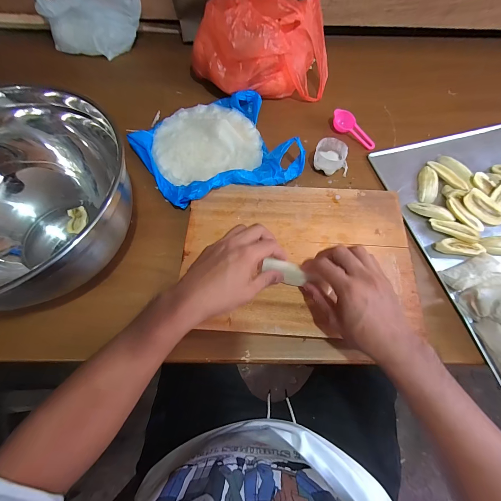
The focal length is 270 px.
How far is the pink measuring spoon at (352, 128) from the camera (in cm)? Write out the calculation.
Opposite edges: (332, 118), (374, 143)
True size parallel to the image plane ≈ 10.0 cm
Apparent size = √((374 − 332)² + (143 − 118)²) = 49 px
Distance from the camera = focal length × true size / apparent size = 270 × 10.0 / 49 = 55.1 cm
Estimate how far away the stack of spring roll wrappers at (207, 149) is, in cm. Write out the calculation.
Opposite edges: (152, 144), (262, 144)
True size parallel to the image plane ≈ 21.7 cm
Apparent size = 262 − 152 = 110 px
Distance from the camera = focal length × true size / apparent size = 270 × 21.7 / 110 = 53.3 cm
